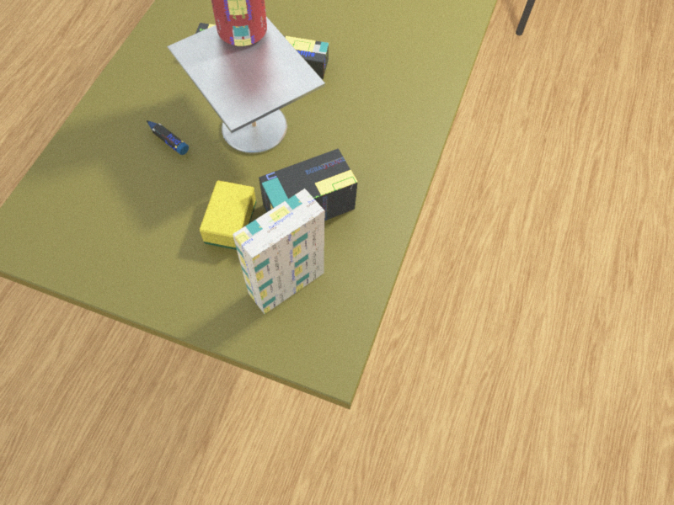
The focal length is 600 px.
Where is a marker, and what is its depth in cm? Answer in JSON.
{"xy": [168, 138], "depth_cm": 91.4}
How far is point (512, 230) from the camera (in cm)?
192.8
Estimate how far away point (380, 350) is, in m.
1.73
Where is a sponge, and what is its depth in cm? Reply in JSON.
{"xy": [227, 213], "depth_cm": 83.1}
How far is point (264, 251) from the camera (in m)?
0.66
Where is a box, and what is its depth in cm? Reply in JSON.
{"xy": [282, 250], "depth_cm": 69.2}
